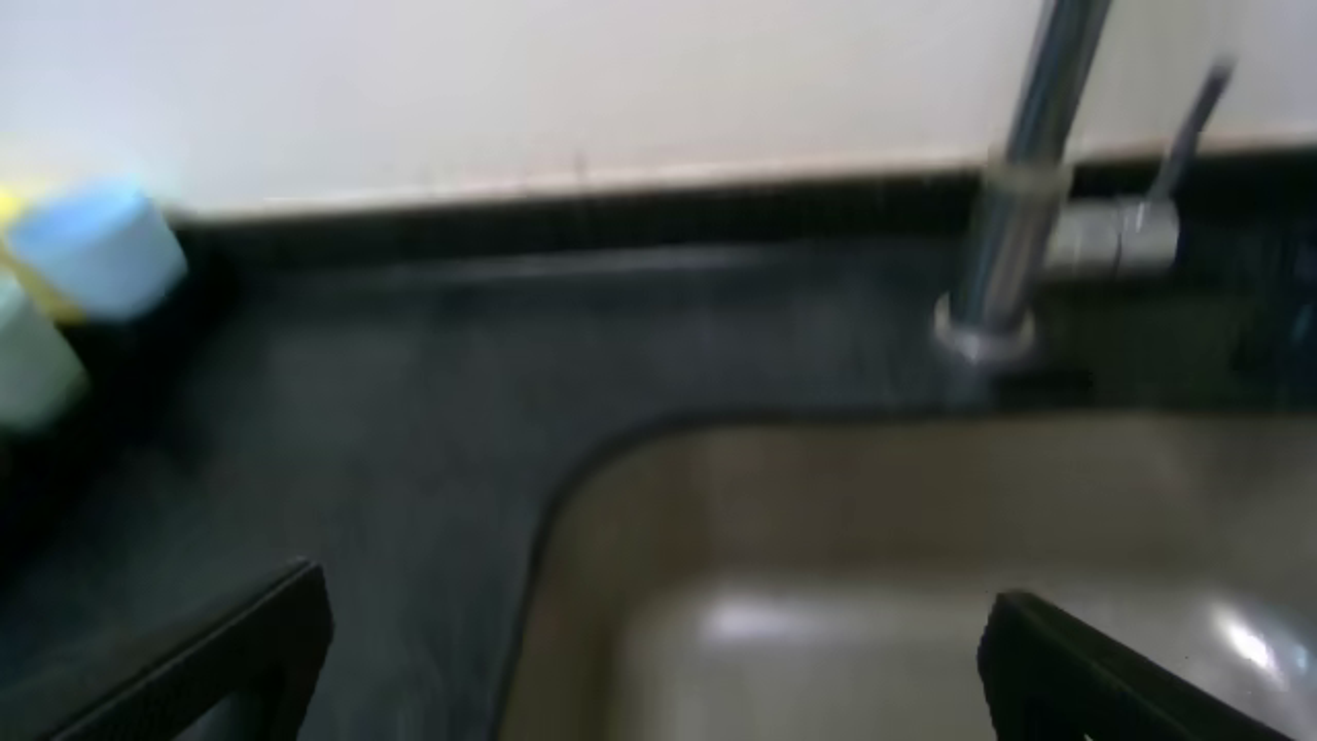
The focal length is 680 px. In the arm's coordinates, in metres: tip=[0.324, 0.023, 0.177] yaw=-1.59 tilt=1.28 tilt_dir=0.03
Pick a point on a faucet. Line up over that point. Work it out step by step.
Faucet: at (1118, 235)
Going straight down, the gripper lands: below the image
Gap right in the image ~ 0.192 m
Gap up in the image ~ 0.224 m
Image right, in the arm's axes = (cos(yaw), sin(yaw)) = (cos(-1.59), sin(-1.59)) = (-0.019, -1.000)
Image up, in the arm's axes = (-sin(yaw), cos(yaw)) = (1.000, -0.019)
Move = gap right * image right + gap up * image up = 0.192 * (-0.019, -1.000) + 0.224 * (1.000, -0.019) = (0.220, -0.196) m
New position = tip + move = (0.324, 0.023) + (0.220, -0.196) = (0.544, -0.173) m
Length of the move = sqrt(0.220**2 + (-0.196)**2) = 0.295 m
Lined up already (within 0.02 m)? 0.295 >= 0.02, so no
